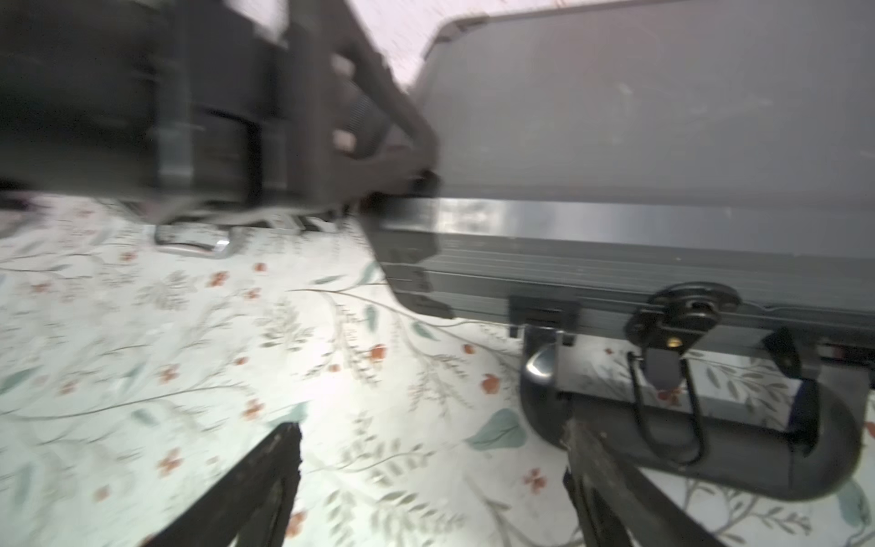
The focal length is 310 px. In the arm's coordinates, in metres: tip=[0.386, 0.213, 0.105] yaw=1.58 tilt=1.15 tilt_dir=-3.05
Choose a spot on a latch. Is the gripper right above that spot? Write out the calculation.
Latch: pixel (686, 317)
Going straight down, the gripper lands at: (465, 480)
Error right in the image ≈ 0.104 m
Error up in the image ≈ 0.048 m
Image right, in the arm's axes = (cos(yaw), sin(yaw)) = (cos(1.58), sin(1.58)) = (-0.009, 1.000)
Image up, in the arm's axes = (-sin(yaw), cos(yaw)) = (-1.000, -0.009)
Move = error right × image right + error up × image up = 0.104 × (-0.009, 1.000) + 0.048 × (-1.000, -0.009) = (-0.049, 0.104) m
Target = tip + move = (0.386, 0.213) + (-0.049, 0.104) = (0.337, 0.317) m
Distance to move = √((-0.049)² + 0.104²) = 0.115 m
Lined up (within 0.02 m)? 0.115 ≥ 0.02, so no
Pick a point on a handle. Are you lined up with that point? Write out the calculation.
Handle: pixel (738, 455)
Going straight down, the gripper lands at: (465, 480)
Error right in the image ≈ 0.122 m
Error up in the image ≈ 0.006 m
Image right, in the arm's axes = (cos(yaw), sin(yaw)) = (cos(1.58), sin(1.58)) = (-0.009, 1.000)
Image up, in the arm's axes = (-sin(yaw), cos(yaw)) = (-1.000, -0.009)
Move = error right × image right + error up × image up = 0.122 × (-0.009, 1.000) + 0.006 × (-1.000, -0.009) = (-0.007, 0.122) m
Target = tip + move = (0.386, 0.213) + (-0.007, 0.122) = (0.379, 0.335) m
Distance to move = √((-0.007)² + 0.122²) = 0.122 m
Lined up (within 0.02 m)? 0.122 ≥ 0.02, so no
